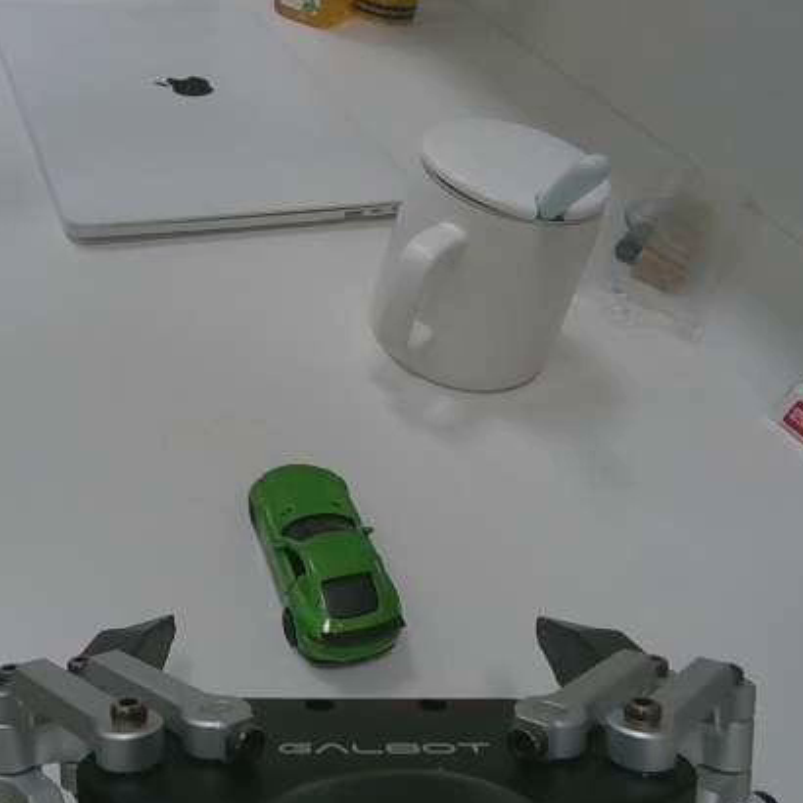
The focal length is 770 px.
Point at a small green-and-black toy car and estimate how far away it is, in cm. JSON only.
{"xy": [324, 563], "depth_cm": 25.6}
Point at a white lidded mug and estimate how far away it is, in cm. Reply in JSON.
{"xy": [488, 257], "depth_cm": 31.4}
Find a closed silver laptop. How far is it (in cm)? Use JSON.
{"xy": [200, 118], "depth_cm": 48.5}
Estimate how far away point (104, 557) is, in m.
0.272
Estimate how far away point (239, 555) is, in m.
0.282
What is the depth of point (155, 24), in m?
0.583
